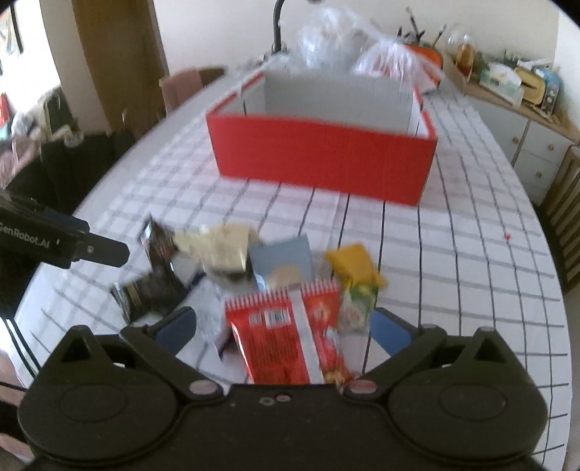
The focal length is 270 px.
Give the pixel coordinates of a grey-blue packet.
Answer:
(282, 263)

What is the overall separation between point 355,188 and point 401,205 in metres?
0.065

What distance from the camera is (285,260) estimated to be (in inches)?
10.04

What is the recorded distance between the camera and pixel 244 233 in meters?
0.240

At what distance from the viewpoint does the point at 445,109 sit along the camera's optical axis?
0.532 m

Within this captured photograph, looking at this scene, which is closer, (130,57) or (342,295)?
(342,295)

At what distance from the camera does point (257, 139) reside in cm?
30.4

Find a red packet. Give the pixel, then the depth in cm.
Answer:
[286, 340], 19.7 cm

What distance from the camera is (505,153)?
0.685 metres

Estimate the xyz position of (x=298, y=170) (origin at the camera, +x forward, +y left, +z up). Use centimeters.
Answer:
(32.9, -1.6, 9.5)

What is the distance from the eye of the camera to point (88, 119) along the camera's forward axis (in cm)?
150.7

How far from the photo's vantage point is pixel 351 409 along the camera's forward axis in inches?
1.94

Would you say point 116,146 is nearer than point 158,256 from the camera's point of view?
No

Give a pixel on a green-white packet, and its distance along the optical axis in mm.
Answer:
(355, 307), 227 mm

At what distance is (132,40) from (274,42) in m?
1.944

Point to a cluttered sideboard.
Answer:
(522, 94)

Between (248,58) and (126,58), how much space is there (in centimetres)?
165.9

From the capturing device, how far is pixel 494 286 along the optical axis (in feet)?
0.782

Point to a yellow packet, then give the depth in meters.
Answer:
(354, 264), 0.248 meters

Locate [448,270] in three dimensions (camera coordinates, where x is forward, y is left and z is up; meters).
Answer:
(0.259, -0.180, -0.026)

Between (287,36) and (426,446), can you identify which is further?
(287,36)

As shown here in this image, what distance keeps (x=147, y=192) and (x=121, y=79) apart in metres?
2.261
